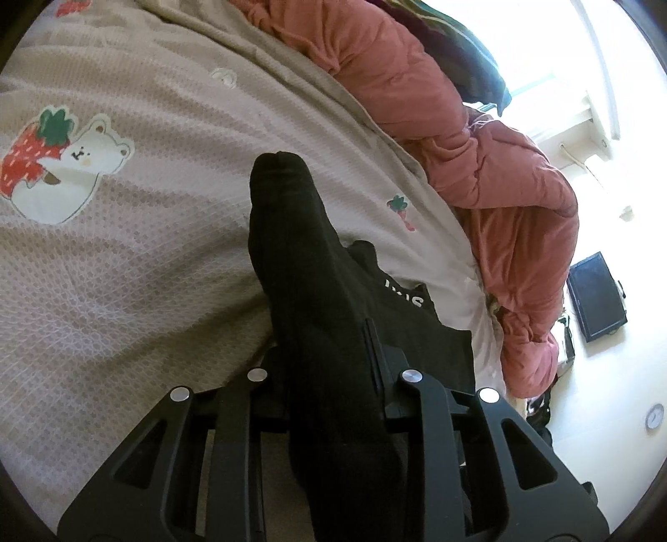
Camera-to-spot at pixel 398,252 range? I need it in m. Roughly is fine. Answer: 0.32 m
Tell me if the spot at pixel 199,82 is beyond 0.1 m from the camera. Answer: yep
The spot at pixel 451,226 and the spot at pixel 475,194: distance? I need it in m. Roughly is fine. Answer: 0.09 m
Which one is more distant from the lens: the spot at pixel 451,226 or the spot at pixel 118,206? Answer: the spot at pixel 451,226
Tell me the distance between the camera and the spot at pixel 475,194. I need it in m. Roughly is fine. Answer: 0.46 m
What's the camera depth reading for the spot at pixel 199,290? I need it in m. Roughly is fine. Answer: 0.13 m
